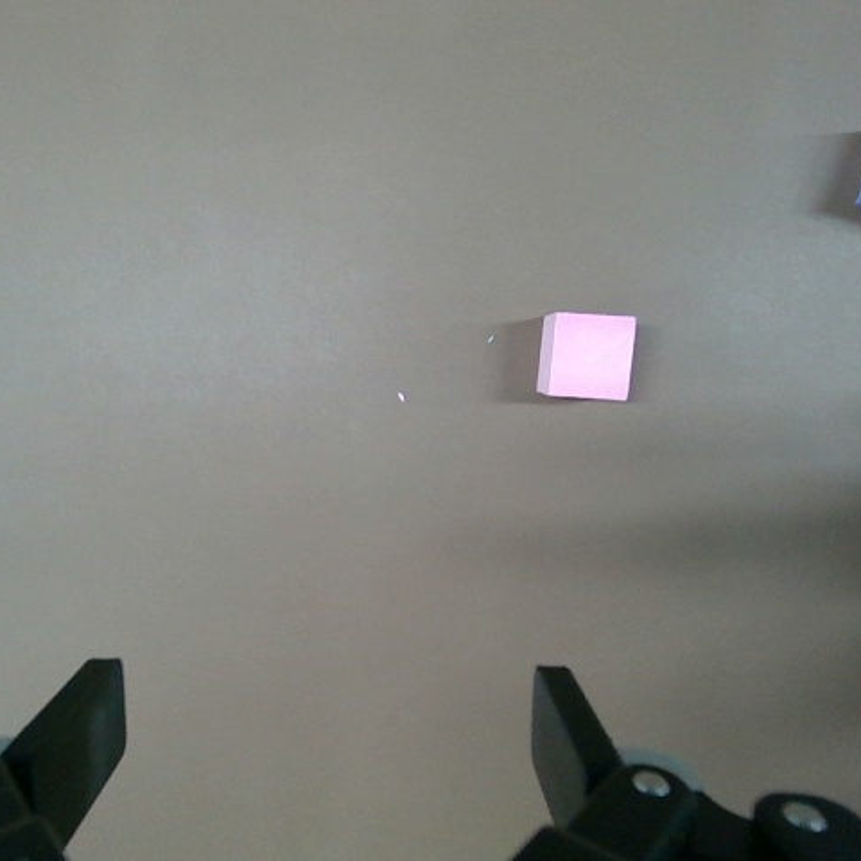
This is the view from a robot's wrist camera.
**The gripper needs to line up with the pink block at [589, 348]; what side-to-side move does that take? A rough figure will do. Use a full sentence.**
The arm's lateral step to align the jaws with the pink block at [589, 348] is 0.17 meters to the right.

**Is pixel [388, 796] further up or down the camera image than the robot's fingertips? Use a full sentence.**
Pixel [388, 796] is further down in the camera image.

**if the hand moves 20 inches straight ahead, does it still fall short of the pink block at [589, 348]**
No.

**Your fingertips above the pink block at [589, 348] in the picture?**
No.

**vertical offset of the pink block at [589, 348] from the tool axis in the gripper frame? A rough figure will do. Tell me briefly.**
Shift 0.10 meters up.

